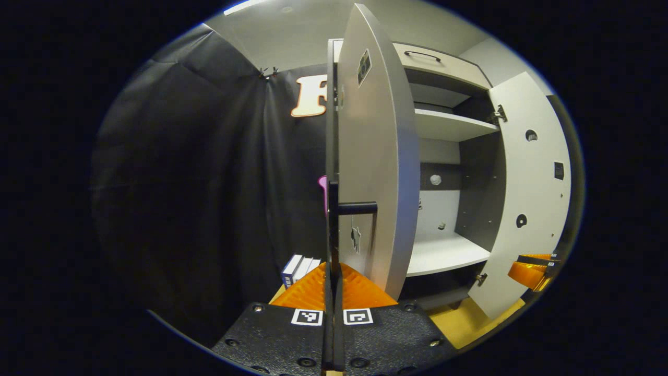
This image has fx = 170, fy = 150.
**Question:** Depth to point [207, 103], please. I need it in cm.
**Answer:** Approximately 32.6 centimetres.

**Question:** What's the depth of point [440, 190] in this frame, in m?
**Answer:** Approximately 0.516 metres.

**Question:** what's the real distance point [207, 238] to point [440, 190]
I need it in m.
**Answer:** Approximately 0.781 metres.

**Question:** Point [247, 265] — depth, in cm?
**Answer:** Approximately 50.3 centimetres.

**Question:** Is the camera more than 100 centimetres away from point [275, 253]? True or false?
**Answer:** False.

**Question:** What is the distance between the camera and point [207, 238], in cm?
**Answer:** Approximately 36.0 centimetres.

